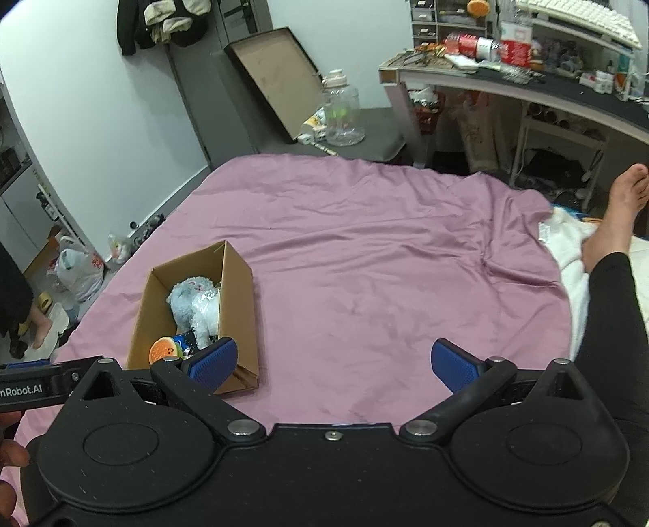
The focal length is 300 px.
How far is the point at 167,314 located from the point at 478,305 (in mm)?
482

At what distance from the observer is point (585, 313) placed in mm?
352

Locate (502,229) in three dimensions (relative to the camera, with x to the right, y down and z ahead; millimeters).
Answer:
(291, -67, 461)

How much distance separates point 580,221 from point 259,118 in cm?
93.3

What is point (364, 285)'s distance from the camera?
0.452m

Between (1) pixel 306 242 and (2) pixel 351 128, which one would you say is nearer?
(1) pixel 306 242

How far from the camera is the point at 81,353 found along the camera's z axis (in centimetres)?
45.8

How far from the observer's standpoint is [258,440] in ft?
0.174

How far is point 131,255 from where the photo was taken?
1278 mm

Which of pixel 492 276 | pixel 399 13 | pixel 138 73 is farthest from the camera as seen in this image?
pixel 138 73

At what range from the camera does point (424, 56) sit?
0.511m

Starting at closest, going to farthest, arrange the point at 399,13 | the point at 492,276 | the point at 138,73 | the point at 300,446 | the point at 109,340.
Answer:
the point at 300,446 < the point at 492,276 < the point at 109,340 < the point at 399,13 < the point at 138,73

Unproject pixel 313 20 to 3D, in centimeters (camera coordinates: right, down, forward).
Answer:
(-7.7, -94.5, 86.0)

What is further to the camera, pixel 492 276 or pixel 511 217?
pixel 511 217

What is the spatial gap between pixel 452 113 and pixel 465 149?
12.4cm

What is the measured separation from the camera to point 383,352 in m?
0.377

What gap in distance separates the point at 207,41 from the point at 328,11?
0.687m

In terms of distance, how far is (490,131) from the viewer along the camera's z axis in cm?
75.1

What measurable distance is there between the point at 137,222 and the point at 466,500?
5.976 feet

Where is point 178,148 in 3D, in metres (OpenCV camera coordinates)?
(-0.928, -0.723, 1.542)

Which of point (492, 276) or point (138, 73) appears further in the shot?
point (138, 73)

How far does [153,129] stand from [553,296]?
1851mm

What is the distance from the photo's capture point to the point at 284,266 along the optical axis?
50.2 centimetres
